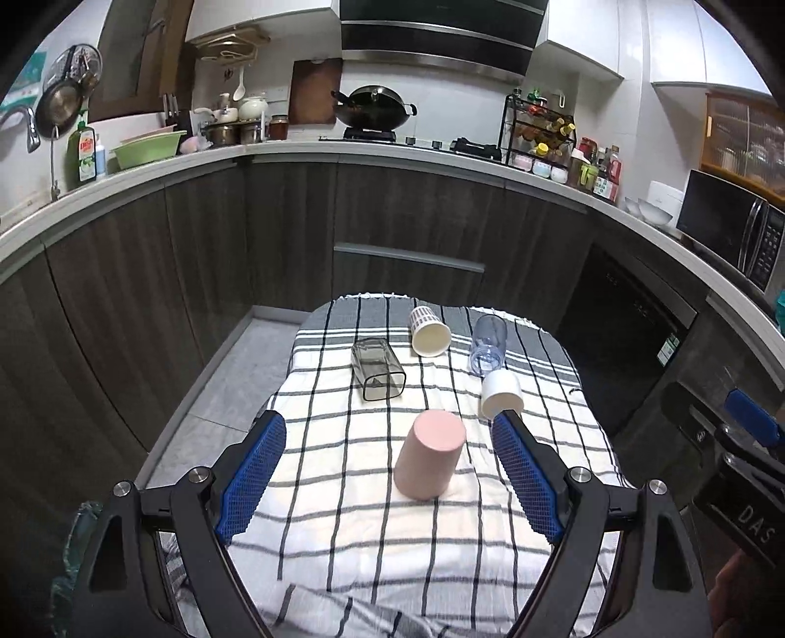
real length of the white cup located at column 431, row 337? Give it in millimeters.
100 millimeters
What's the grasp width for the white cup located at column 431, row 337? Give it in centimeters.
6.9 centimeters
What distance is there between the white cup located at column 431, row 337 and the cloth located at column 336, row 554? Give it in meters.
0.393 meters
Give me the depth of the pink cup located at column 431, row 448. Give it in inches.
11.2 inches
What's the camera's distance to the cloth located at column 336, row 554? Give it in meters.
0.264 meters
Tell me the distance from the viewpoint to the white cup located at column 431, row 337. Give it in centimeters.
54.8 centimeters
